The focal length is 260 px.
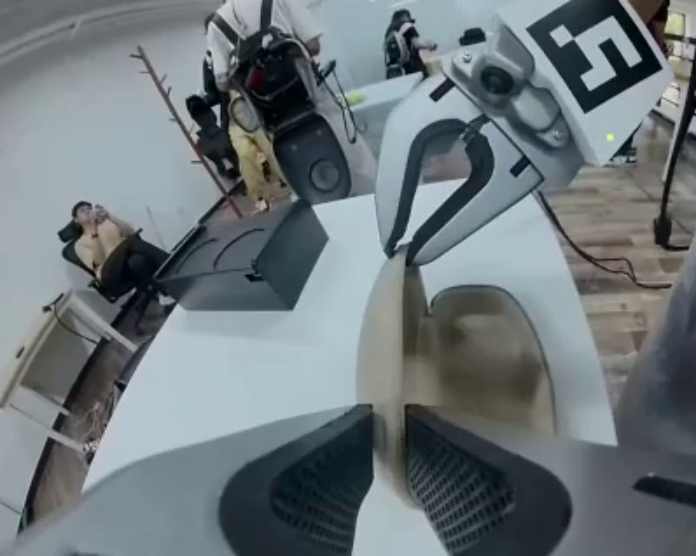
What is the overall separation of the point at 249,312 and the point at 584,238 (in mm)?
1432

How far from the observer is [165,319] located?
198.9cm

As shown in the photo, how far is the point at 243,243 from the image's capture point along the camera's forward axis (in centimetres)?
34.0

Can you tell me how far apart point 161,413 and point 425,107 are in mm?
417

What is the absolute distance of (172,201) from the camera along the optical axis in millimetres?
2955

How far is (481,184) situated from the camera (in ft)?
0.429

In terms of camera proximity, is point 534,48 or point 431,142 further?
point 431,142

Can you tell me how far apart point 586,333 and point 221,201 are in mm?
4027

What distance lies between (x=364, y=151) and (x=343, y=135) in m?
0.199

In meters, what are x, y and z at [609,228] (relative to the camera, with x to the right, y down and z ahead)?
(1.295, -0.257, 0.929)

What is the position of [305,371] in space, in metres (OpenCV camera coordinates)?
(-0.043, 0.092, 0.254)

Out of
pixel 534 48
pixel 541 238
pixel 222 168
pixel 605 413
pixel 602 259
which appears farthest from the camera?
pixel 222 168

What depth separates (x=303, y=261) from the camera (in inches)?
13.79

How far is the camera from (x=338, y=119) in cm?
115.2

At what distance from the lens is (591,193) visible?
44.36 inches

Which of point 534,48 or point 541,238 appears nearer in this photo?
point 534,48

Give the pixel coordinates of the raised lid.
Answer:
(376, 341)

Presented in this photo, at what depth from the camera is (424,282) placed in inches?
10.79
